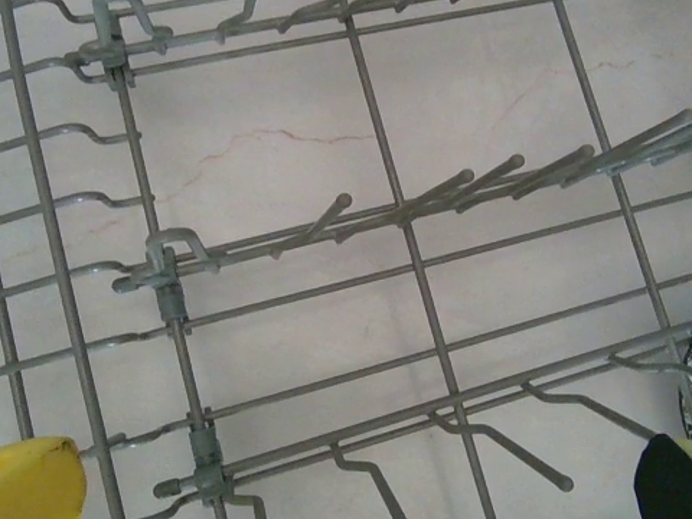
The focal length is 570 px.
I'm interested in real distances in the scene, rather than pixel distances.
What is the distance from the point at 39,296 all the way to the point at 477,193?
212mm

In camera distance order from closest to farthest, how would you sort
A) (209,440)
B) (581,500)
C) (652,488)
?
(652,488) < (209,440) < (581,500)

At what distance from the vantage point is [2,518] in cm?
7.5

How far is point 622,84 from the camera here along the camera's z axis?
0.325 m

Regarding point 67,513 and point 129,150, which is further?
point 129,150

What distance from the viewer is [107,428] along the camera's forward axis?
257mm

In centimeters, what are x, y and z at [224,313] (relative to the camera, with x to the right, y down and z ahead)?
(-5.7, 2.5, 26.7)

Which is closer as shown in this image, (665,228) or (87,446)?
(87,446)

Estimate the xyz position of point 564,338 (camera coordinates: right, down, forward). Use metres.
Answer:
(0.114, 0.041, 0.292)

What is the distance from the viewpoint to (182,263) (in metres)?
0.250

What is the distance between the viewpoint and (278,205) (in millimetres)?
289

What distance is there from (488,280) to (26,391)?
22.6cm

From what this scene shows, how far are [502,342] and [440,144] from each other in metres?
0.110

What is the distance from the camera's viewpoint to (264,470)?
0.827 ft

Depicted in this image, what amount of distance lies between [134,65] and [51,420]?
0.172 metres

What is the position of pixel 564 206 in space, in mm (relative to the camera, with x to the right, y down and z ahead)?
(119, -29, 305)

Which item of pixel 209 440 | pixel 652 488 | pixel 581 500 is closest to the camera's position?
pixel 652 488

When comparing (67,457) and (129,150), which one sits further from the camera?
(129,150)

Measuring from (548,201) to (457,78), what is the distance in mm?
84

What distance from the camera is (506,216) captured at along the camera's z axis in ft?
0.985

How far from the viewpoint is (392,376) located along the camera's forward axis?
0.280 metres

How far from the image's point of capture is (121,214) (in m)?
0.270

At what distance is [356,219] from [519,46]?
0.144m
